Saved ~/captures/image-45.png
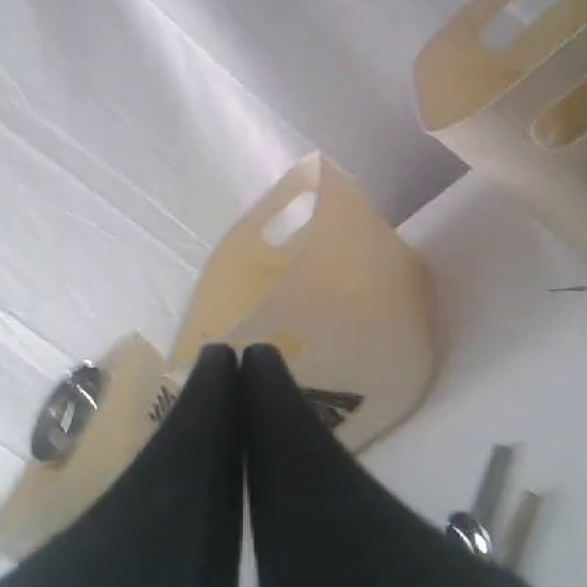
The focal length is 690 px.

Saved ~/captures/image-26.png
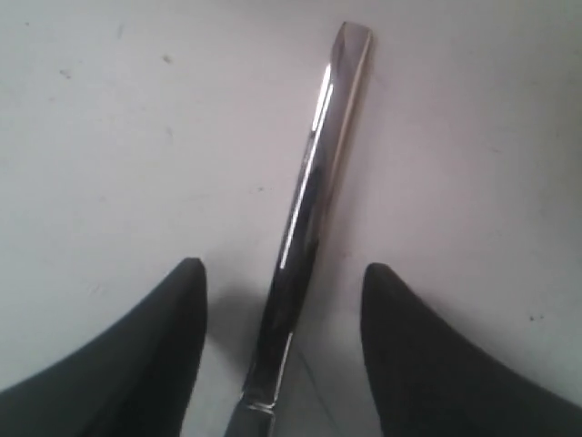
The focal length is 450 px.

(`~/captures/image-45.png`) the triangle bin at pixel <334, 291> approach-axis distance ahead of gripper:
14.4in
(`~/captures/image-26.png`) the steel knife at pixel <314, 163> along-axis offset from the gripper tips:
1.2in
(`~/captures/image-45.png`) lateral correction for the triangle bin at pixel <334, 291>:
Right
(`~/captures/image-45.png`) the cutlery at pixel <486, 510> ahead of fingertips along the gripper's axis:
8.6in
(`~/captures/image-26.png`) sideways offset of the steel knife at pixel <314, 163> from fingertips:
0.3in to the right
